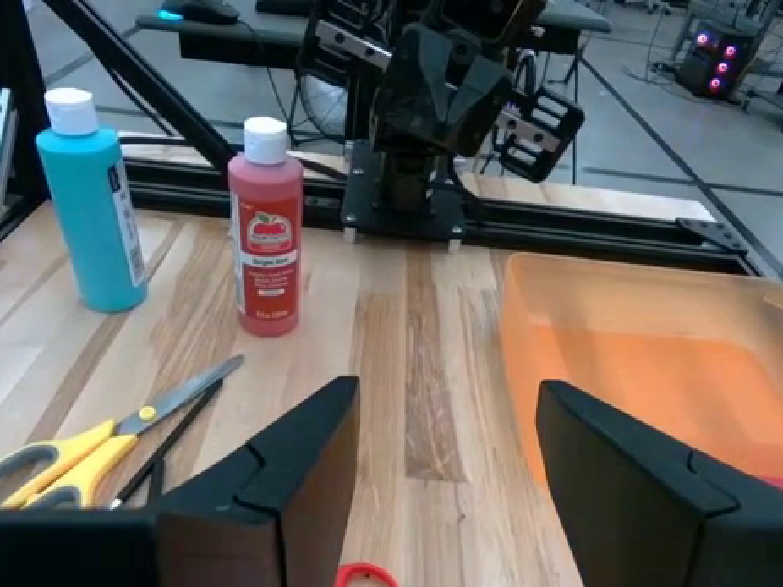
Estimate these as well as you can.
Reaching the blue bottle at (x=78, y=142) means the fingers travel 22.2 cm left, 3.2 cm up and 27.4 cm forward.
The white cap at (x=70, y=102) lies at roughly 34.4 cm from the camera.
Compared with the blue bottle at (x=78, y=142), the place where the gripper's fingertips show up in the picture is lower.
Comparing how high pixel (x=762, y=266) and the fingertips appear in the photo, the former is higher.
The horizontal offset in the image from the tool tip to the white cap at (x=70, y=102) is 22.0 cm left.
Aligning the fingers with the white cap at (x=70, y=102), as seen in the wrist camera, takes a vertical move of 5.7 cm up.
